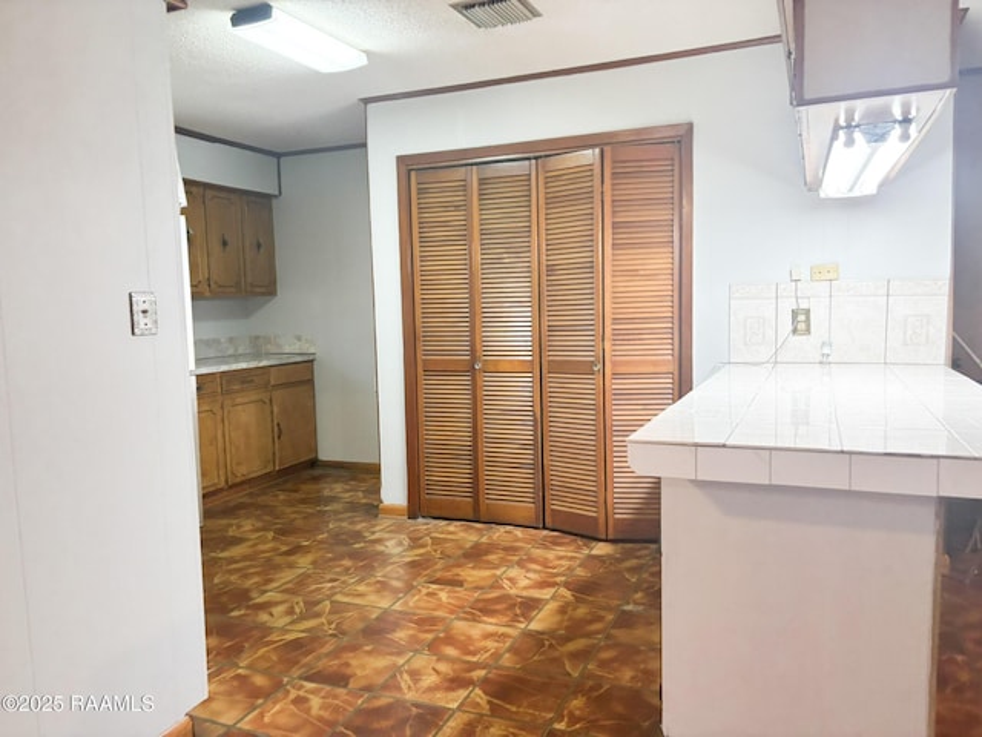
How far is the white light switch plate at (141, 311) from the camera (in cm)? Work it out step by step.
Endpoints: (141, 291), (145, 336)
Physical size ≈ 11.7 cm
Size in the image = √((145 - 141)² + (336 - 291)²) = 45 px
Focal length ≈ 740 px
Distance from the camera = focal length · physical size / size in the image = 740 · 11.7 / 45 = 192.4 cm
